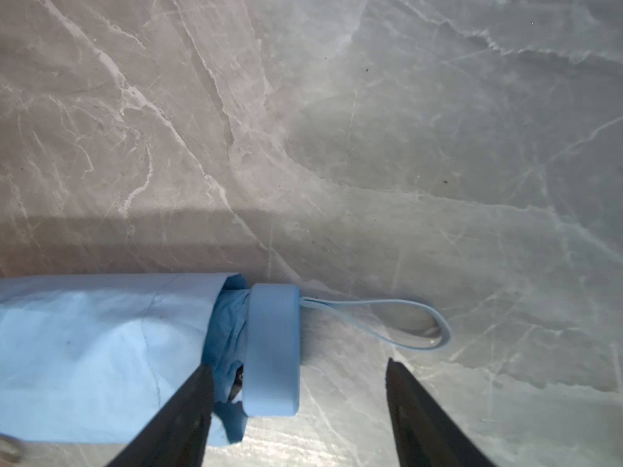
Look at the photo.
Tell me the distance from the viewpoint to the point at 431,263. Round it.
Approximately 14cm
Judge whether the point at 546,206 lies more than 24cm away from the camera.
No
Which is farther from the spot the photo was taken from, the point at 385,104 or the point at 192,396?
The point at 385,104
